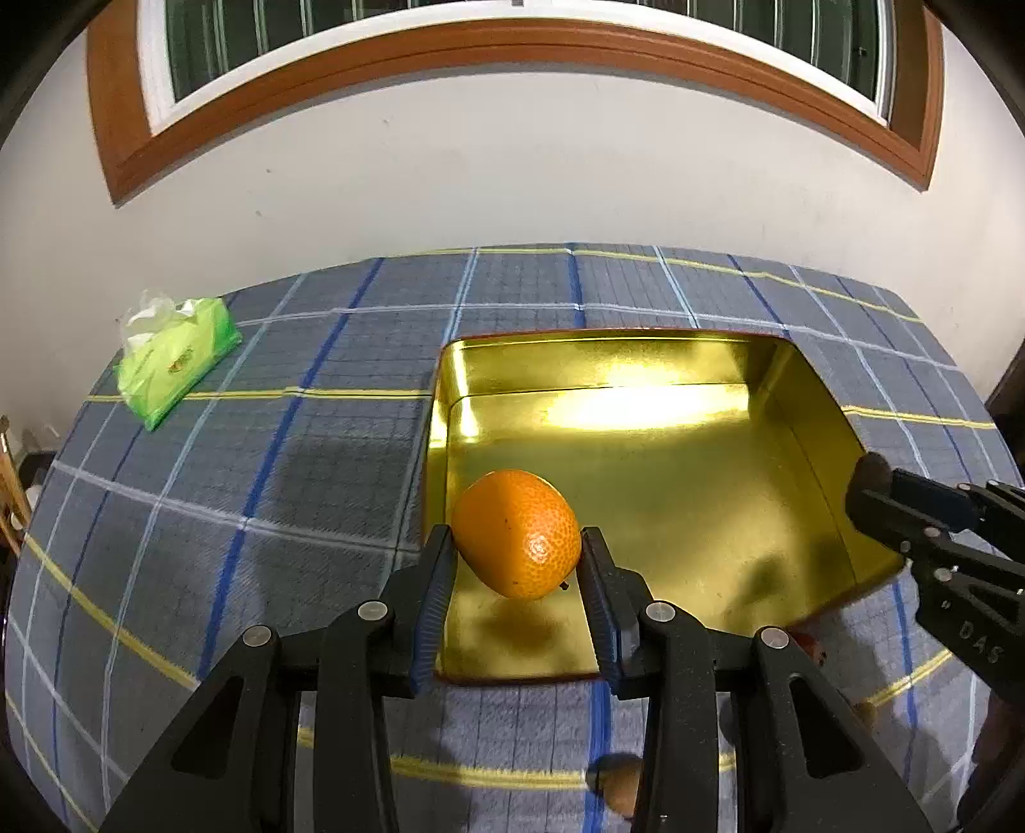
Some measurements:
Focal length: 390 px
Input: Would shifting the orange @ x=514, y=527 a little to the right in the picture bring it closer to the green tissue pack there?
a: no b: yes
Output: a
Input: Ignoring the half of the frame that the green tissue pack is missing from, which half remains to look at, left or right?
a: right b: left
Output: b
